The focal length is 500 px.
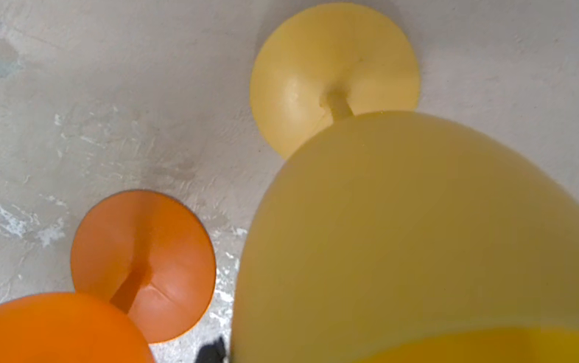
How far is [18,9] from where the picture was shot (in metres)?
0.221

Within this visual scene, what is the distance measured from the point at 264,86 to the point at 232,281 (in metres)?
0.094

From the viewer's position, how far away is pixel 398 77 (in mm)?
223

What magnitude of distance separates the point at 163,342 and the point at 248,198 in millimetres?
84

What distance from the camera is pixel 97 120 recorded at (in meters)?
0.235

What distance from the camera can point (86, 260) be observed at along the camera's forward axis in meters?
0.253

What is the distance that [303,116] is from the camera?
0.730ft

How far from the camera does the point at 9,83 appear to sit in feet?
0.754

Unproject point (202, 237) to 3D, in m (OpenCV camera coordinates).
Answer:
(-0.045, 0.025, 0.251)

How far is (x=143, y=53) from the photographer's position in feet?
0.747

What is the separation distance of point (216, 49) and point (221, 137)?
0.131 ft

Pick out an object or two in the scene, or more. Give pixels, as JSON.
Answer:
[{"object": "yellow wine glass", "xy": [445, 243]}]

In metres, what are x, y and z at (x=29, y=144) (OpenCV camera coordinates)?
(-0.132, -0.017, 0.238)

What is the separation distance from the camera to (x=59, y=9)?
221 millimetres

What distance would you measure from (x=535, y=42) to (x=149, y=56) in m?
0.176
